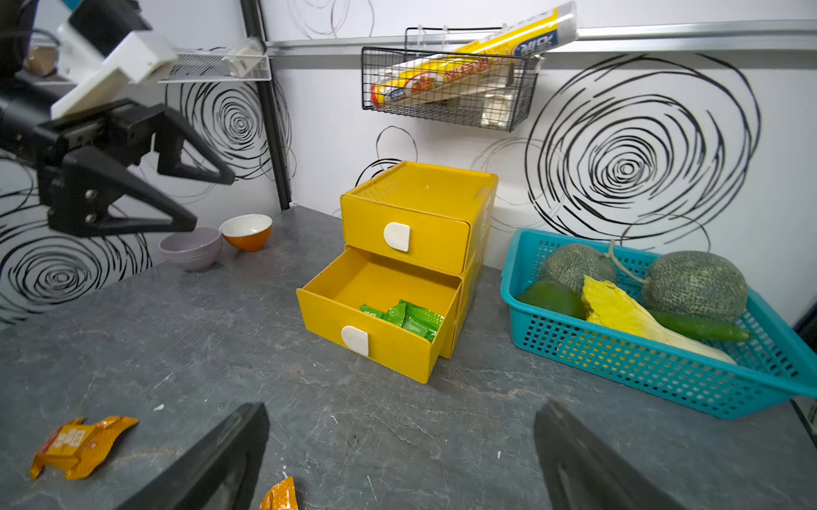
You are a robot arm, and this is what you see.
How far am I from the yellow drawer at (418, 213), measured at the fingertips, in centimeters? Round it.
28cm
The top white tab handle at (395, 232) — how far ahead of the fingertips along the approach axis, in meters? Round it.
0.29m
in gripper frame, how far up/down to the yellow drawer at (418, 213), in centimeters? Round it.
3cm down
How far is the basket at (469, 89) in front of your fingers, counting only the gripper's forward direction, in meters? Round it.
0.42m
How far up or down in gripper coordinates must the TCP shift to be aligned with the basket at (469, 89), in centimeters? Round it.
10cm up
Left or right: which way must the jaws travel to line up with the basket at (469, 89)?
Right
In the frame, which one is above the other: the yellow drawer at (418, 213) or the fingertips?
The yellow drawer at (418, 213)
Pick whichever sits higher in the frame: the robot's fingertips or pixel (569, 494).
The robot's fingertips
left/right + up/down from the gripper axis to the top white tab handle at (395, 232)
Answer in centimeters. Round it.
1cm to the left / 6cm down
